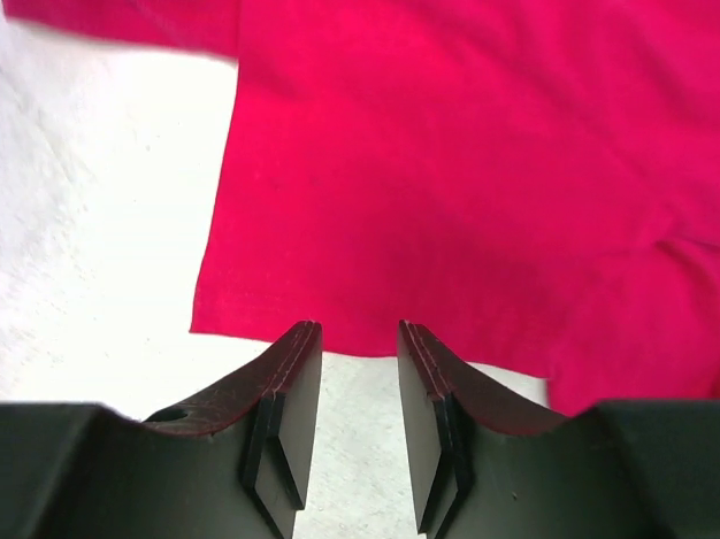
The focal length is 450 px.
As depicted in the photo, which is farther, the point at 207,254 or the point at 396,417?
the point at 396,417

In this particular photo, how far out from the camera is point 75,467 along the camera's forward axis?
0.030 metres

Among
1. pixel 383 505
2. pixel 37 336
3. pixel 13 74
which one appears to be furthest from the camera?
pixel 383 505

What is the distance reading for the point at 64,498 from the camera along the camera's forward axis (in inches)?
1.16

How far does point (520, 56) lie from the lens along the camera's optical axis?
0.659ft

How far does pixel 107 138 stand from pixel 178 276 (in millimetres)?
71

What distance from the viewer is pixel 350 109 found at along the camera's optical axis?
0.205 meters

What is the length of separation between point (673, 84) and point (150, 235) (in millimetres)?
255

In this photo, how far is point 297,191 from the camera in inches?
8.37

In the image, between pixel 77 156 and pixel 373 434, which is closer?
pixel 77 156

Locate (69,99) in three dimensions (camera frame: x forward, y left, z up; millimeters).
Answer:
(201, 131, 77)

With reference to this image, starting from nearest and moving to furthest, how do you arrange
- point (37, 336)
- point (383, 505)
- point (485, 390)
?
point (485, 390)
point (37, 336)
point (383, 505)

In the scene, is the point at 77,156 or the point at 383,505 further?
the point at 383,505

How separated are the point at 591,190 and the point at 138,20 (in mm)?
220

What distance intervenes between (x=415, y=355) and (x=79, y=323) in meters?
0.194

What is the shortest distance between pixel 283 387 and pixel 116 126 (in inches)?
6.89

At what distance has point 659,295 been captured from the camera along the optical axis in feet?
0.754

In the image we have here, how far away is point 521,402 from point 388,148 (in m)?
0.153

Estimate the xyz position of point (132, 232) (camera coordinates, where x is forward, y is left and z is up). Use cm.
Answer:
(21.6, 10.9, 1.8)

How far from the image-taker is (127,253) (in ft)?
0.717

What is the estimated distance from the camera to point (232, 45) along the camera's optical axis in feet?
0.648

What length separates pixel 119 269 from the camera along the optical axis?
0.722 ft

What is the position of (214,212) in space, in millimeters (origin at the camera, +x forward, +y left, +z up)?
(215, 69, 27)
